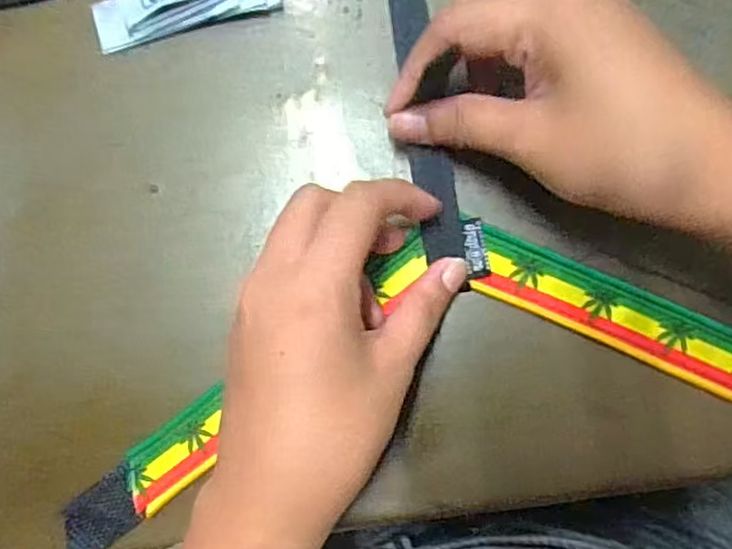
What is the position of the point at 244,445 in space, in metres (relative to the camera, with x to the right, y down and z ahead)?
(-0.041, 0.058, 0.214)

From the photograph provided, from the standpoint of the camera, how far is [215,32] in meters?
0.293

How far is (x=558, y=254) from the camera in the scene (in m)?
0.277

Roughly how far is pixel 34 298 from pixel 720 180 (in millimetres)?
269

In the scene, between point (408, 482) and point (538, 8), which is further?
point (408, 482)

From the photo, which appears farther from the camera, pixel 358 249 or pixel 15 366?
pixel 15 366

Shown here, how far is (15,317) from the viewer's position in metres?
0.280

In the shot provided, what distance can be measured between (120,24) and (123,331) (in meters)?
0.134

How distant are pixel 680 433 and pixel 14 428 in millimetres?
285

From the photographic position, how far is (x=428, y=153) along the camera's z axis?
0.271 meters

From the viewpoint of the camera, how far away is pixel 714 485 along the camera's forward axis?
1.316 ft

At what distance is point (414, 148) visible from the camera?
0.892 feet

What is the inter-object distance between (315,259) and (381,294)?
0.064m

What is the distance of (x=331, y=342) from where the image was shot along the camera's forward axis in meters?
0.210

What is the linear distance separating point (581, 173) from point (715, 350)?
4.11 inches

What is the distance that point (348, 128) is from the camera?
28.6 cm

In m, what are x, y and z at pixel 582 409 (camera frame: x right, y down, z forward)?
(0.090, 0.057, 0.269)

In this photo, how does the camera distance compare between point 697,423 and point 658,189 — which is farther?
point 697,423

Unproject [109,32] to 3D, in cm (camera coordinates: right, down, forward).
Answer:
(-11.3, -10.5, 29.1)

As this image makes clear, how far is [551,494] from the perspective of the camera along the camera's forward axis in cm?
26.6

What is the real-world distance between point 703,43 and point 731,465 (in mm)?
175
